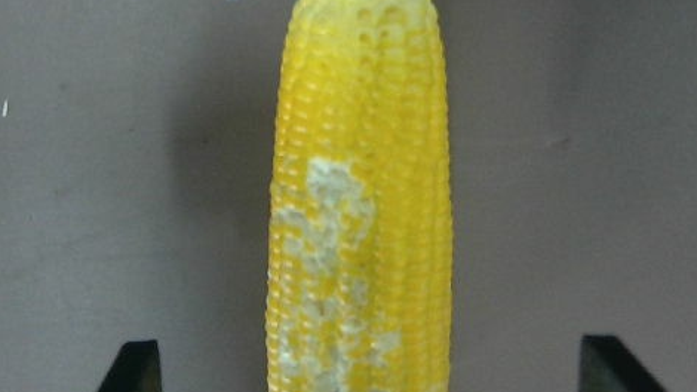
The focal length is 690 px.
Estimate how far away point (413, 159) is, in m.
0.159
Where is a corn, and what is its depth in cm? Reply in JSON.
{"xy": [361, 208], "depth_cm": 15.8}
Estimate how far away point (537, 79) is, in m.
0.179
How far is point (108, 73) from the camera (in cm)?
17.2
